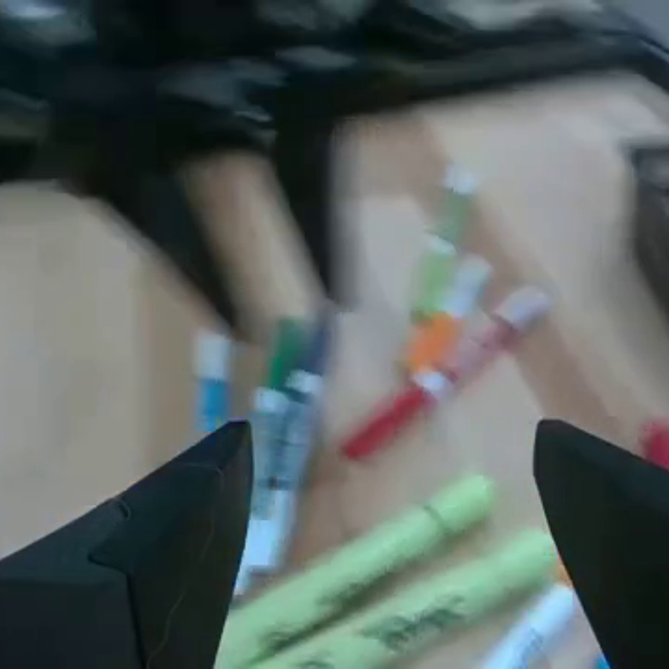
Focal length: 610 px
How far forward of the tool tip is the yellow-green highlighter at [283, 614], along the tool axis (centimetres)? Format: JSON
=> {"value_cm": 6.1}
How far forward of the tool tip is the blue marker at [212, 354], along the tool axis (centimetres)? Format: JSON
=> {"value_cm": 17.6}
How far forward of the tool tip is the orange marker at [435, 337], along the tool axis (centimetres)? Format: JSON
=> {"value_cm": 17.7}
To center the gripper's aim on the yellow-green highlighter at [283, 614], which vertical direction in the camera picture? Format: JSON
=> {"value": "down"}
